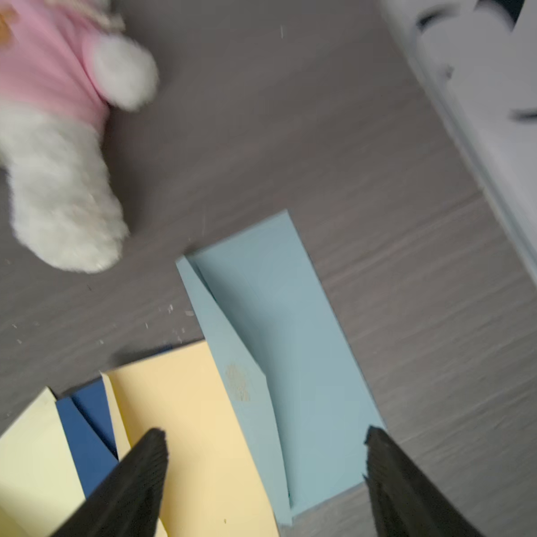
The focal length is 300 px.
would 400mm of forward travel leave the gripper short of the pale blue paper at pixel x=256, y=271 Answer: nope
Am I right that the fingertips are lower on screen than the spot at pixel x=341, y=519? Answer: nope
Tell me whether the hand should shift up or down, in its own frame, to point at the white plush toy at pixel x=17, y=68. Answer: up
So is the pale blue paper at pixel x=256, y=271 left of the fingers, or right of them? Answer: left
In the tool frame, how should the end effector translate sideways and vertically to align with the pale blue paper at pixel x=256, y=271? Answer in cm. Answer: 2cm to the left, 3cm down
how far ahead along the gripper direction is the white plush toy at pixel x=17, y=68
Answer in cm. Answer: 19cm
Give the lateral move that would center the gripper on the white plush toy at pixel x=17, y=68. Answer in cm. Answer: 18cm to the left
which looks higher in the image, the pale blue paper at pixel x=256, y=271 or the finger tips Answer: the pale blue paper at pixel x=256, y=271
